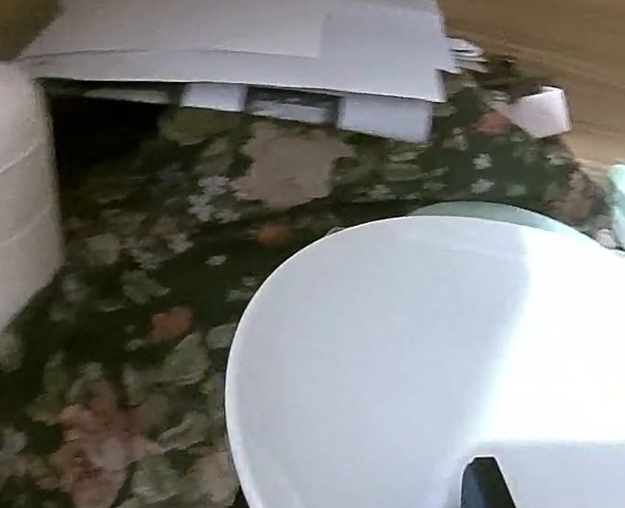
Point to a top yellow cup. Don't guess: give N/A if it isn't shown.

N/A

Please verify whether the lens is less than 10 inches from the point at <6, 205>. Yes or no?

Yes.

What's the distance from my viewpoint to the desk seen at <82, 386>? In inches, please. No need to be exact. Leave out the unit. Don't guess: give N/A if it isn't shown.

9

